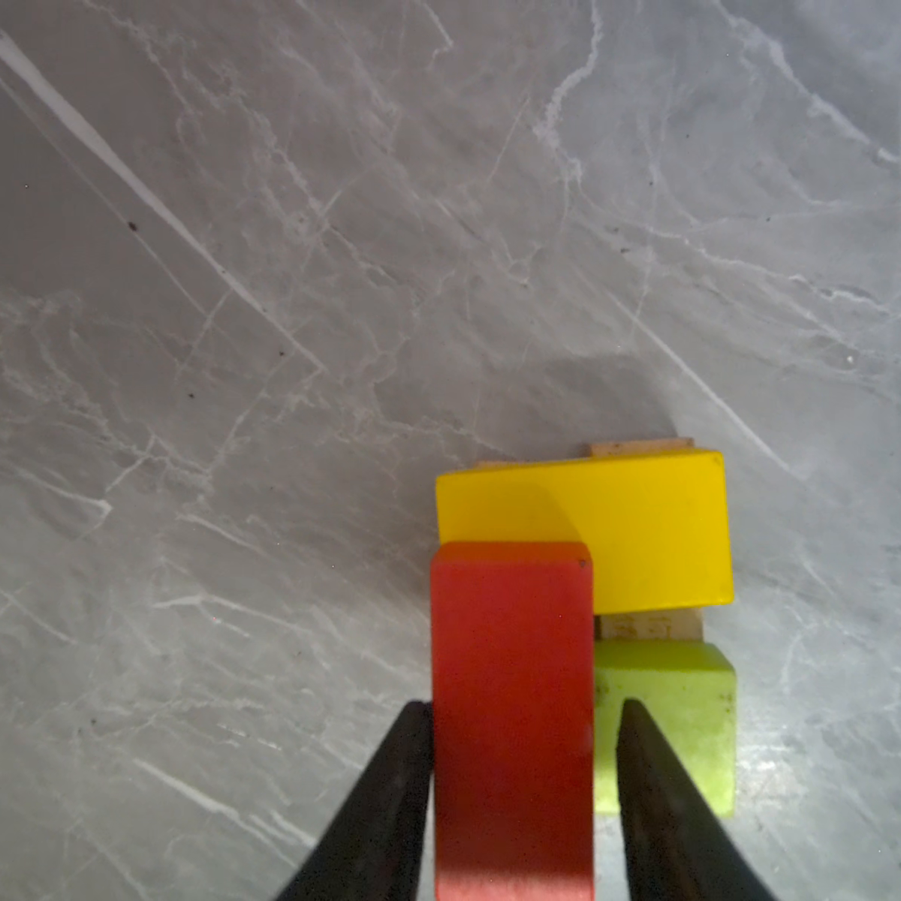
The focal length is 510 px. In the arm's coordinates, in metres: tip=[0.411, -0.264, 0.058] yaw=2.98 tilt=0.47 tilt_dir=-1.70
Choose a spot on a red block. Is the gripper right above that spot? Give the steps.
Red block: at (509, 589)
Going straight down, the gripper lands at: (520, 734)
Gap right in the image ≈ -0.002 m
Gap up in the image ≈ 0.027 m
Image right, in the arm's axes = (cos(yaw), sin(yaw)) = (cos(2.98), sin(2.98)) = (-0.987, 0.161)
Image up, in the arm's axes = (-sin(yaw), cos(yaw)) = (-0.161, -0.987)
Move = gap right × image right + gap up × image up = -0.002 × (-0.987, 0.161) + 0.027 × (-0.161, -0.987) = (-0.002, -0.027) m
Target = tip + move = (0.411, -0.264) + (-0.002, -0.027) = (0.409, -0.291) m
Length of the move = √((-0.002)² + (-0.027)²) = 0.027 m
Lined up (within 0.02 m)? 0.027 ≥ 0.02, so no
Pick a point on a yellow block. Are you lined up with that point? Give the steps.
Yellow block: at (644, 508)
Going straight down, the gripper lands at: (520, 734)
Gap right in the image ≈ 0.026 m
Gap up in the image ≈ 0.038 m
Image right, in the arm's axes = (cos(yaw), sin(yaw)) = (cos(2.98), sin(2.98)) = (-0.987, 0.161)
Image up, in the arm's axes = (-sin(yaw), cos(yaw)) = (-0.161, -0.987)
Move = gap right × image right + gap up × image up = 0.026 × (-0.987, 0.161) + 0.038 × (-0.161, -0.987) = (-0.032, -0.033) m
Target = tip + move = (0.411, -0.264) + (-0.032, -0.033) = (0.379, -0.297) m
Length of the move = √((-0.032)² + (-0.033)²) = 0.046 m
Lined up (within 0.02 m)? 0.046 ≥ 0.02, so no
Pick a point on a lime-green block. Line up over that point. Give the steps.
Lime-green block: at (679, 677)
Going straight down, the gripper lands at: (520, 734)
Gap right in the image ≈ 0.034 m
Gap up in the image ≈ 0.004 m
Image right, in the arm's axes = (cos(yaw), sin(yaw)) = (cos(2.98), sin(2.98)) = (-0.987, 0.161)
Image up, in the arm's axes = (-sin(yaw), cos(yaw)) = (-0.161, -0.987)
Move = gap right × image right + gap up × image up = 0.034 × (-0.987, 0.161) + 0.004 × (-0.161, -0.987) = (-0.034, 0.002) m
Target = tip + move = (0.411, -0.264) + (-0.034, 0.002) = (0.377, -0.262) m
Length of the move = √((-0.034)² + 0.002²) = 0.034 m
Lined up before moving (within 0.02 m)? 0.034 ≥ 0.02, so no
